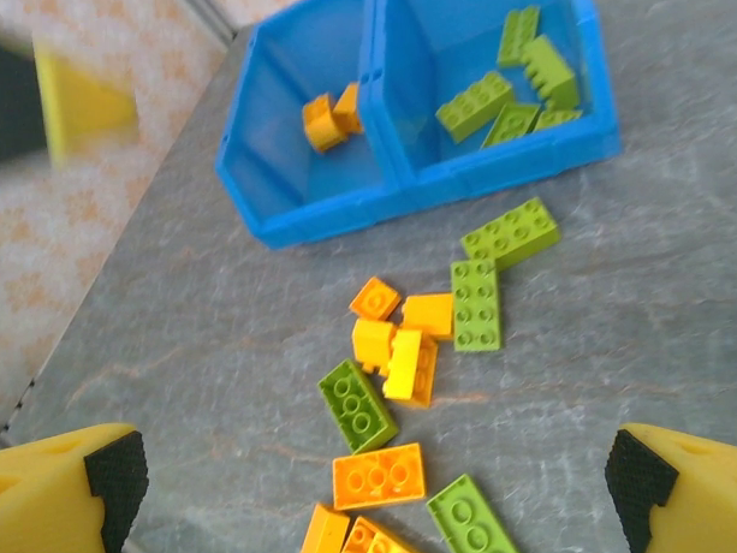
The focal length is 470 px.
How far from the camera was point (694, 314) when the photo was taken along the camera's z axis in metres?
0.276

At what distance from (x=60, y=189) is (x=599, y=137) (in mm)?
703

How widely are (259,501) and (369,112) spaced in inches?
12.05

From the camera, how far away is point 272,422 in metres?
0.392

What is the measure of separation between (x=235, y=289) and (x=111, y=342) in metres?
0.191

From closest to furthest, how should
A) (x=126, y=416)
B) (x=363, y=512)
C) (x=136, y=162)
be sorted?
1. (x=363, y=512)
2. (x=126, y=416)
3. (x=136, y=162)

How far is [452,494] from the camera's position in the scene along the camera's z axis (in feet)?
0.951

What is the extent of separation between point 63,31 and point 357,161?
1.654 ft

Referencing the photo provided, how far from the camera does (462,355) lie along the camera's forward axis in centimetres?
33.7

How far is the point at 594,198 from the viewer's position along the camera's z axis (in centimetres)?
34.0

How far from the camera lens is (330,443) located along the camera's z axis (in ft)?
1.172

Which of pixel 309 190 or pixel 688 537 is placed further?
pixel 309 190

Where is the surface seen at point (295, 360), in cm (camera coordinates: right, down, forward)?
(-6.4, 7.3, 41.0)

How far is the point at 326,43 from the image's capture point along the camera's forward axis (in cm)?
50.2

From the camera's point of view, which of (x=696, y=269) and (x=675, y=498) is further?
(x=696, y=269)

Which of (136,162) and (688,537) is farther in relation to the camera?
(136,162)

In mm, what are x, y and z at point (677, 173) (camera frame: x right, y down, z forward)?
(213, -71, 318)

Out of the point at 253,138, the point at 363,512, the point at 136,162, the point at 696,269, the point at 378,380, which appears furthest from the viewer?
the point at 136,162

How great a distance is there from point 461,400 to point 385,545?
3.98 inches

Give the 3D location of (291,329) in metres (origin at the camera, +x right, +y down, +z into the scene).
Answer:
(-0.070, 0.048, 0.427)

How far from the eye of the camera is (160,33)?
76.0 centimetres

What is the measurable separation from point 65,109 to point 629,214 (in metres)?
0.328

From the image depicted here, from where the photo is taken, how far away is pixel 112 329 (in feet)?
1.872
